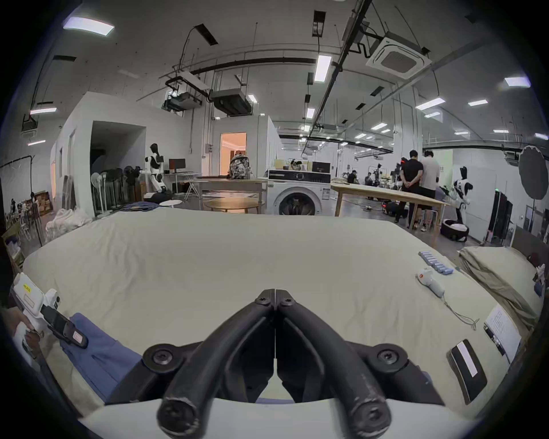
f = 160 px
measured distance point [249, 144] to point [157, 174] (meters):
3.9
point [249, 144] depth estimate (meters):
6.0
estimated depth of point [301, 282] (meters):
0.4
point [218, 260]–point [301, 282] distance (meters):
0.3
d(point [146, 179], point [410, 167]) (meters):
6.9
